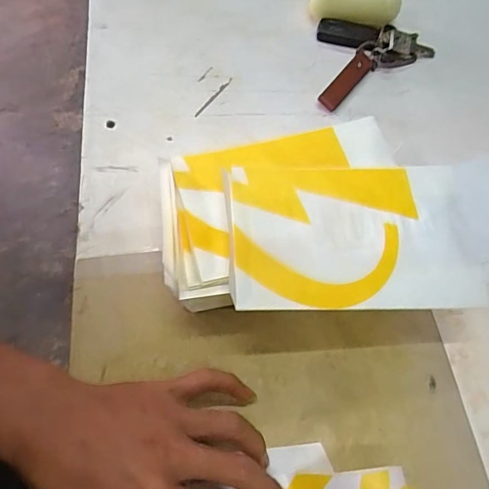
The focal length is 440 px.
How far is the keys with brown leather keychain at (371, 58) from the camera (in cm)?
45.4
